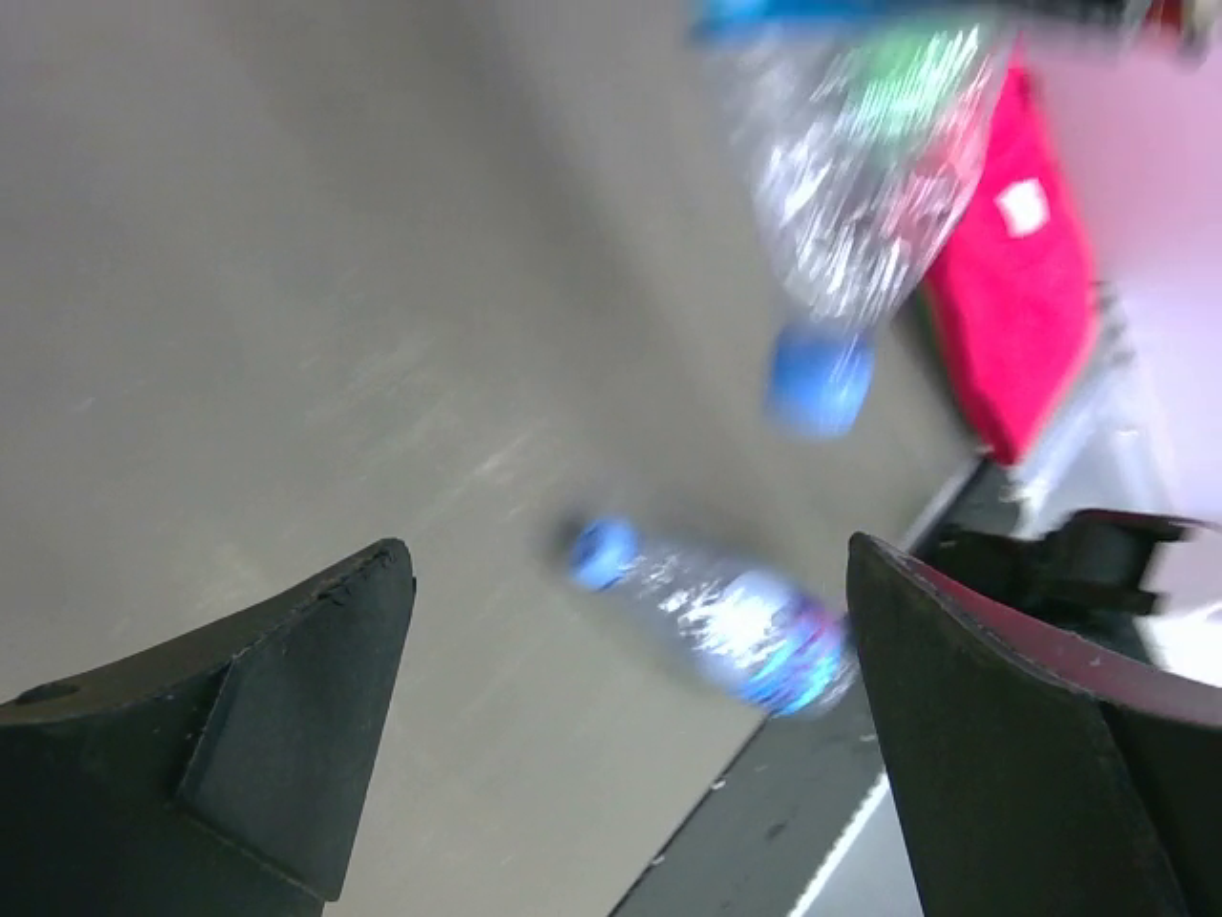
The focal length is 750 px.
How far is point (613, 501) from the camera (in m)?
0.38
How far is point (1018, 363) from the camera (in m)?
0.52
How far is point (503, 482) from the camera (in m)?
0.35
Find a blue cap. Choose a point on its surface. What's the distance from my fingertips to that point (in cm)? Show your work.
Where the fingertips would meet: at (625, 556), depth ≈ 14.9 cm
Blue cap: at (600, 554), depth ≈ 36.3 cm
Ahead = object depth - fingertip depth = 36.3 - 14.9 = 21.4 cm
Right of the fingertips ≈ -1.1 cm
Down from the fingertips ≈ 2.7 cm
Straight-line distance = √(ahead² + right² + down²) = √(21.4² + (-1.1)² + 2.7²) = 21.6 cm
